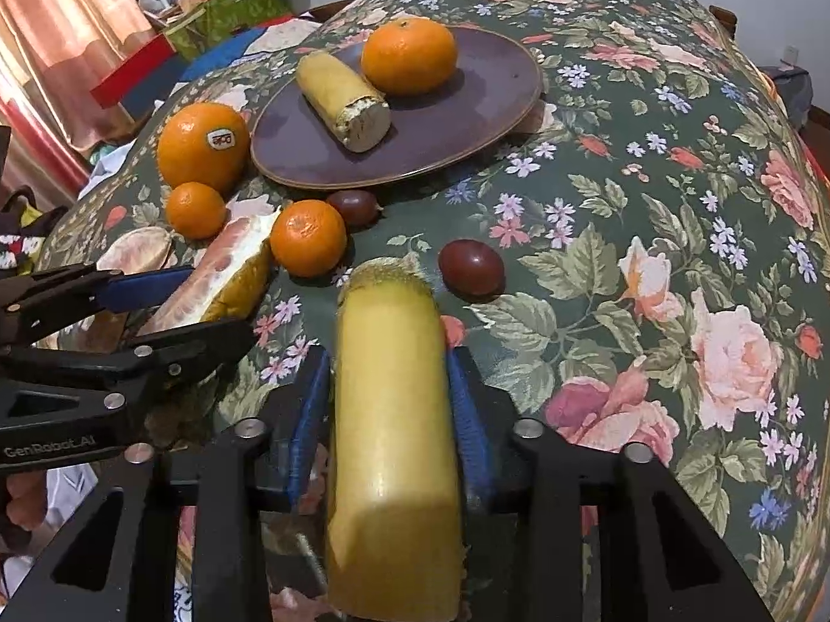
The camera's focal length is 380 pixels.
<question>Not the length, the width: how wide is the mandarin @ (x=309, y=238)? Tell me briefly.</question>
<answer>I'd say 3.4 centimetres.</answer>
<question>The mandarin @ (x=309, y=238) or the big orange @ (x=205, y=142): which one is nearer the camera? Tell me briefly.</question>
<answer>The mandarin is the nearer one.</answer>
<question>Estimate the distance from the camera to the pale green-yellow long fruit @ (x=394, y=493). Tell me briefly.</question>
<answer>Approximately 8.3 centimetres.</answer>
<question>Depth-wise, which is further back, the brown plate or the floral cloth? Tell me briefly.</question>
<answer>The brown plate, it's more distant.</answer>
